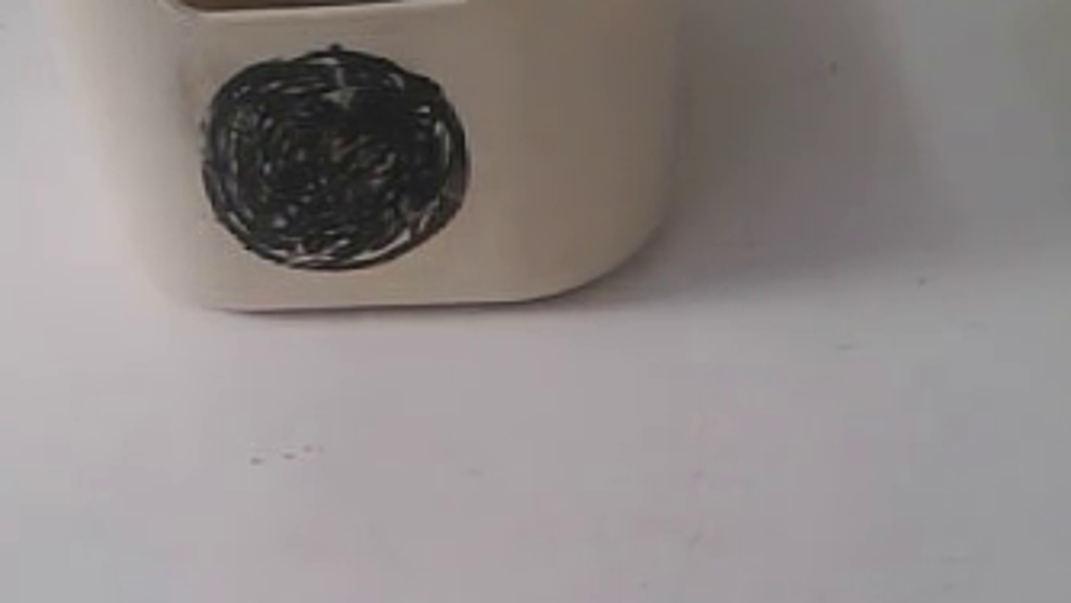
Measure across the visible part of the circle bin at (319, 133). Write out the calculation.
Real span ~ 15.3 cm
Edge pixels: (52, 28), (678, 28)
Span in the image = 678 - 52 = 626 px
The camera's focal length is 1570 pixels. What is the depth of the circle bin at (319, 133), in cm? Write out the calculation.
Depth = focal length * real span / span in the image = 1570 * 15.3 / 626 = 38.4 cm
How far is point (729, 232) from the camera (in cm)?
44.3
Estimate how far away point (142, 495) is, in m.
0.382
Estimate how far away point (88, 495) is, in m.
0.385
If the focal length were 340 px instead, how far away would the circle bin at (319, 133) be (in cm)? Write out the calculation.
Depth = focal length * real span / span in the image = 340 * 15.3 / 626 = 8.3 cm
